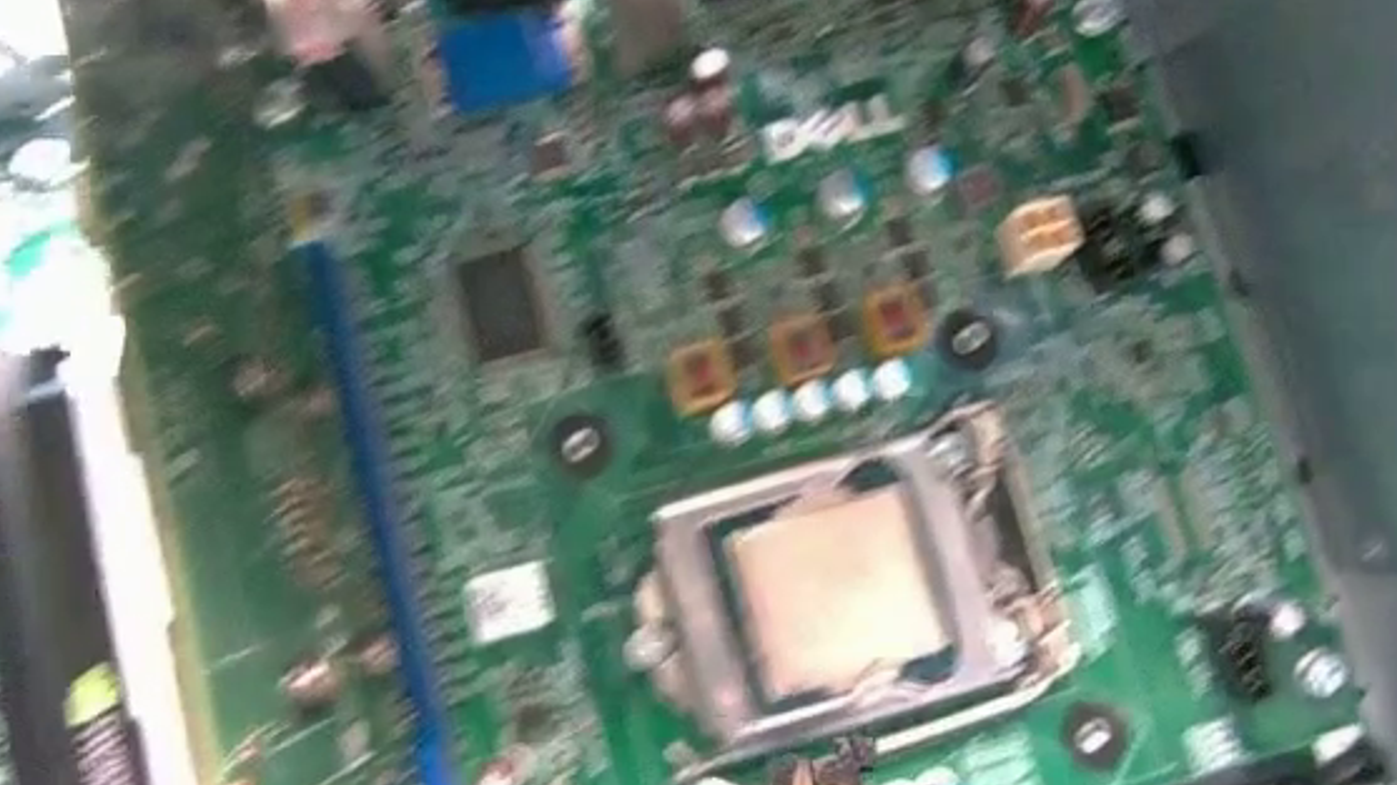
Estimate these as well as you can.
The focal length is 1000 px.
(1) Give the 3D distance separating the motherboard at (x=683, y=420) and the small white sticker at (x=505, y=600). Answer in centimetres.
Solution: 4.5 cm
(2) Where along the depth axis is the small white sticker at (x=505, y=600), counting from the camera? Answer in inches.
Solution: 7.0 in
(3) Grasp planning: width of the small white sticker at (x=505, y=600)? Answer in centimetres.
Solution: 1.5 cm
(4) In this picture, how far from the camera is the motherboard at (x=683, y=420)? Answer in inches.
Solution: 7.2 in
